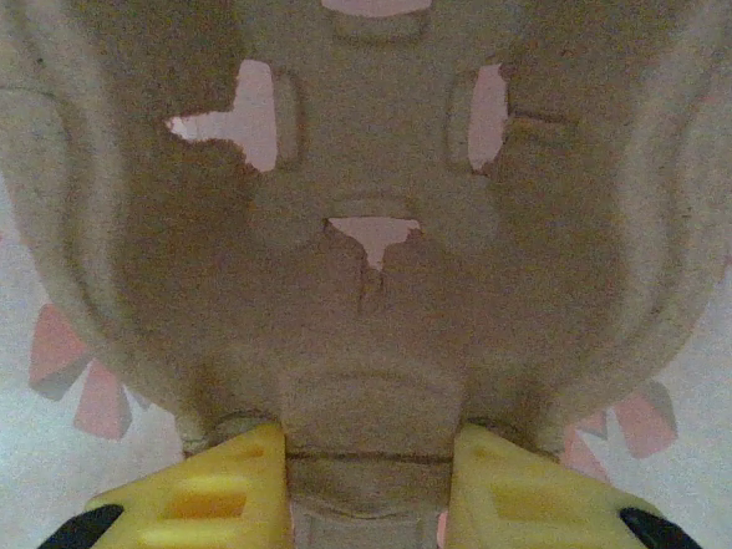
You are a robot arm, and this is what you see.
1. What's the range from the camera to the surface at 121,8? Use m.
The camera is separated from the surface at 121,8 by 0.070 metres.
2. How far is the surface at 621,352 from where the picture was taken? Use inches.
Seen from the camera, the surface at 621,352 lies at a depth of 3.0 inches.
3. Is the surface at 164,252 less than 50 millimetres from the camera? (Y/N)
N
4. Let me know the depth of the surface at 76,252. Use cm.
Measured from the camera, the surface at 76,252 is 7.5 centimetres away.
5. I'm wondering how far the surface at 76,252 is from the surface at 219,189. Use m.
Measured point to point, the surface at 219,189 and the surface at 76,252 are 0.030 metres apart.
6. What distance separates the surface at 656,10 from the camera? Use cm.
Relative to the camera, the surface at 656,10 sits at a depth of 6.4 centimetres.
